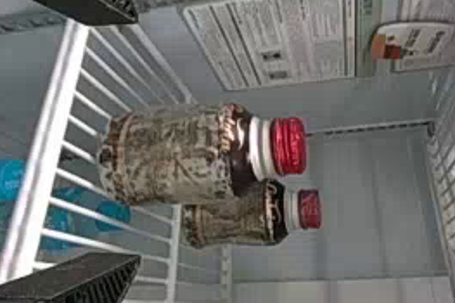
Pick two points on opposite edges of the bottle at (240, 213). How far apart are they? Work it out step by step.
Actual size ~ 12.5 cm
Edge pixels: (183, 215), (318, 211)
Apparent size = sqrt((318 - 183)**2 + (215 - 211)**2) = 135 px
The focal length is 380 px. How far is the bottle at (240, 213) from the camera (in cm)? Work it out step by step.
Distance = focal length * actual size / apparent size = 380 * 12.5 / 135 = 35.2 cm
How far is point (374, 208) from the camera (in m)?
0.49
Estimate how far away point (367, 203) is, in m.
0.49
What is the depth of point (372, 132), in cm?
51.2
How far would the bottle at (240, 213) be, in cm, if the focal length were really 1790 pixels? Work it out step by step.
Distance = focal length * actual size / apparent size = 1790 * 12.5 / 135 = 165.7 cm
